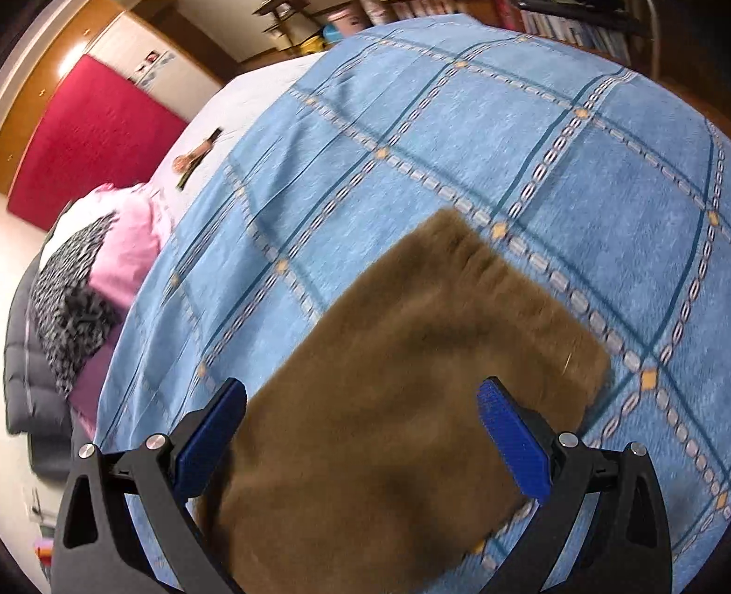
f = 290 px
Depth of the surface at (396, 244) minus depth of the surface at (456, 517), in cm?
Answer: 5.7cm.
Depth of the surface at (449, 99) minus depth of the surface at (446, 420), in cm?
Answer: 5.6cm.
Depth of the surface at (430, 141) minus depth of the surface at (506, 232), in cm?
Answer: 4.3cm.
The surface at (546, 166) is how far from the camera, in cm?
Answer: 14.2cm.
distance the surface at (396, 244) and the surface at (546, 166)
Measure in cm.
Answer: 11.3cm.
